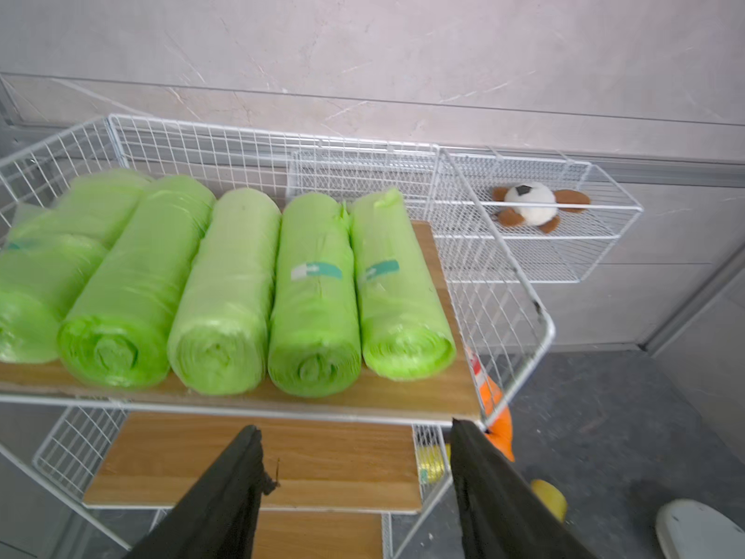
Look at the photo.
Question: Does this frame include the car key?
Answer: no

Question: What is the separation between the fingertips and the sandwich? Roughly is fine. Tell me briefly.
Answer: I'd need a view that shows the sandwich, and this one doesn't.

